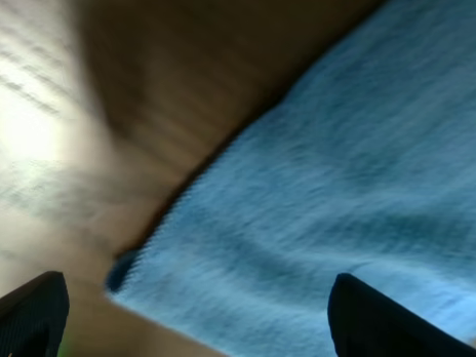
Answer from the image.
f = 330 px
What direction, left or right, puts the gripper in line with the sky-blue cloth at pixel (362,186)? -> right
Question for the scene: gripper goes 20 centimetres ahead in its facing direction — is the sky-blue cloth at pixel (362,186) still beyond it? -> no
